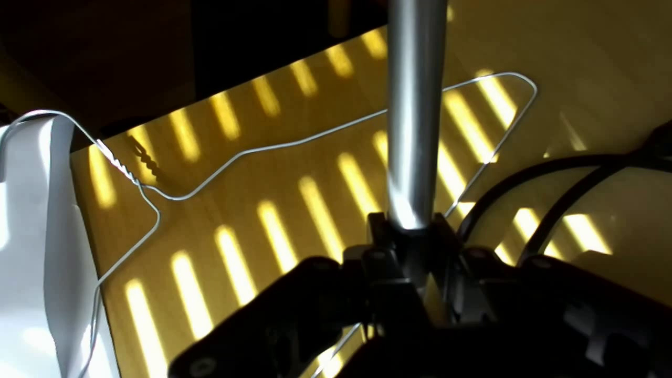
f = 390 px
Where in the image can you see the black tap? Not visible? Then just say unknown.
unknown

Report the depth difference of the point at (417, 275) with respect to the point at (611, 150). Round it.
About -10 cm.

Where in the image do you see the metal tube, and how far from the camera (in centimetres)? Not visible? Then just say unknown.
(417, 115), 13 cm

